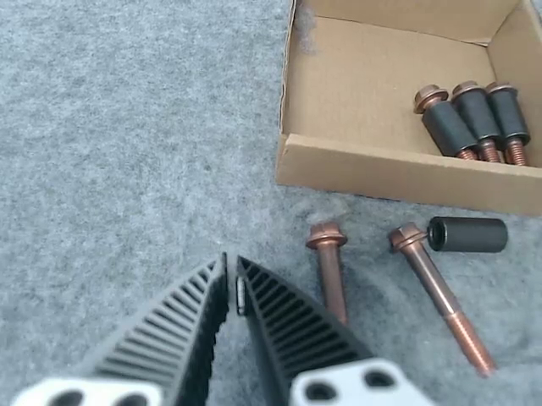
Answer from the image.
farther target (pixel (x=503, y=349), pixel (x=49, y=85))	pixel (x=49, y=85)
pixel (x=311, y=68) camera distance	25 centimeters
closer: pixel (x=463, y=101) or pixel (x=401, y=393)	pixel (x=401, y=393)
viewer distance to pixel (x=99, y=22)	26 centimeters
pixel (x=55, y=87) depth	23 centimeters
